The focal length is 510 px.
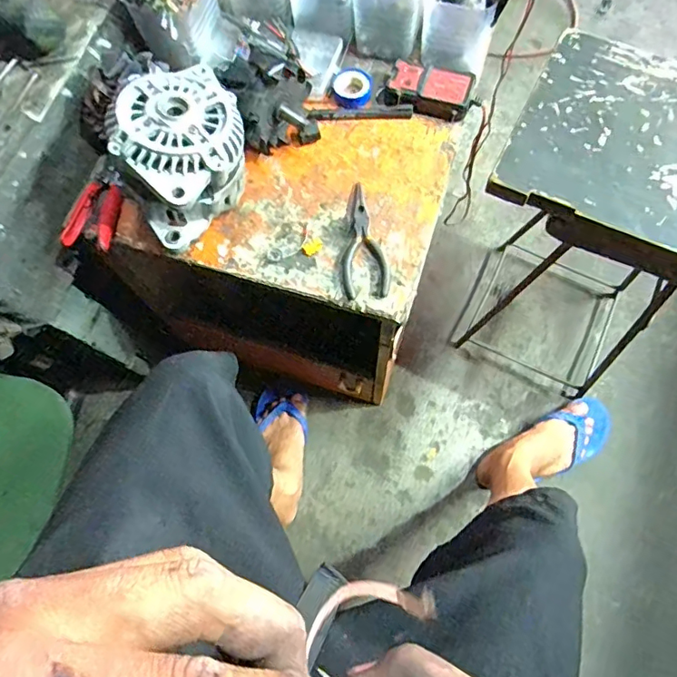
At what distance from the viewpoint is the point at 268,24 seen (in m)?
0.704

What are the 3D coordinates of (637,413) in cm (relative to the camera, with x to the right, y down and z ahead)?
(61.6, 15.4, 104.9)

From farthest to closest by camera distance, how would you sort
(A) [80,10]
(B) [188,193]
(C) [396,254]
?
(A) [80,10], (C) [396,254], (B) [188,193]

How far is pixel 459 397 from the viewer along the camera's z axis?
1.050 meters

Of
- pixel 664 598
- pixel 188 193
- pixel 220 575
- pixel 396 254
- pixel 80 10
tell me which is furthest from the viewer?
pixel 664 598

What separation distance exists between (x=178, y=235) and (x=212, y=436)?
0.761 ft

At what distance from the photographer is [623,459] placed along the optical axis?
102.4 centimetres

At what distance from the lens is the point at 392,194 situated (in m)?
0.633

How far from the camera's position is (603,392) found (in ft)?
3.524

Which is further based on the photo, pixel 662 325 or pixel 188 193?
pixel 662 325

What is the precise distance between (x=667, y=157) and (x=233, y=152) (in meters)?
0.506

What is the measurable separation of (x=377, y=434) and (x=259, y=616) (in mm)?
890

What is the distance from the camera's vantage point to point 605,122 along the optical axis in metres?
0.626

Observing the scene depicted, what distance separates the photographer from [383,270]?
593mm

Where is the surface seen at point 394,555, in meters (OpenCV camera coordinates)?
(0.104, 0.407, 0.951)

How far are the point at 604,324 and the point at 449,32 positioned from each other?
0.710 meters

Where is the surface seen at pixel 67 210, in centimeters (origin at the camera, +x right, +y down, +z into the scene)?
(-34.7, -16.5, 65.2)

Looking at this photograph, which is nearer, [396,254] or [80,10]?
[396,254]

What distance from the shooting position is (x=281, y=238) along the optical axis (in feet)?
2.022

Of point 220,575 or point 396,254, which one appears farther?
point 396,254

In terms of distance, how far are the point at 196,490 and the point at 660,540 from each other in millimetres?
937

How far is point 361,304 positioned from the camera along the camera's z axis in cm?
58.2

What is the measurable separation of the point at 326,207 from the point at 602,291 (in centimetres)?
75.9
